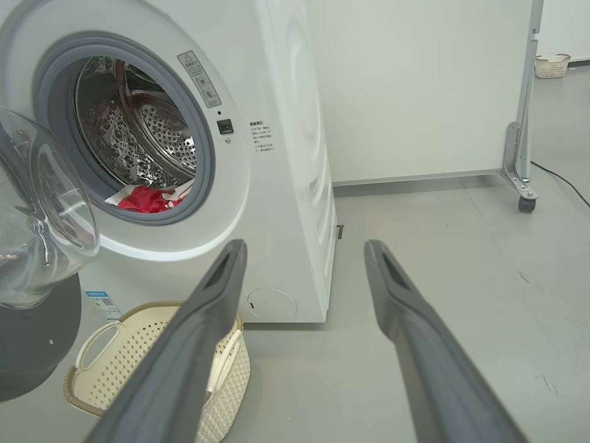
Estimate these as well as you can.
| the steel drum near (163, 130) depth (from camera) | 80.7 centimeters |
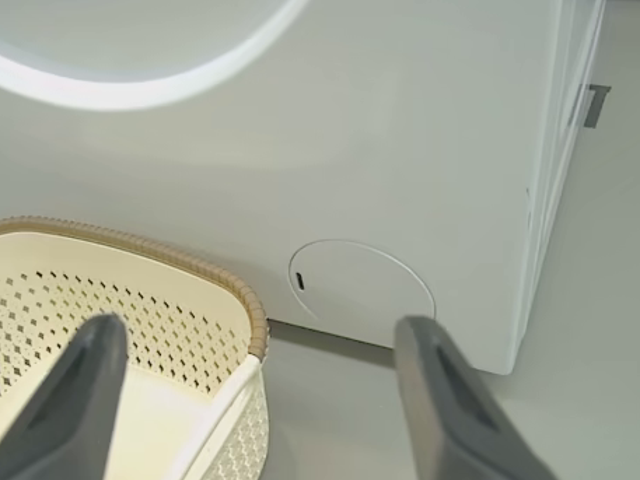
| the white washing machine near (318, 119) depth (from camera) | 41.6 centimeters |
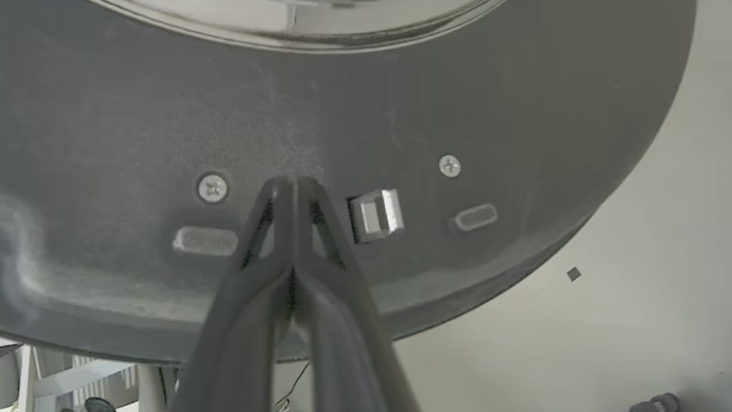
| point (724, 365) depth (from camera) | 50.6 centimeters |
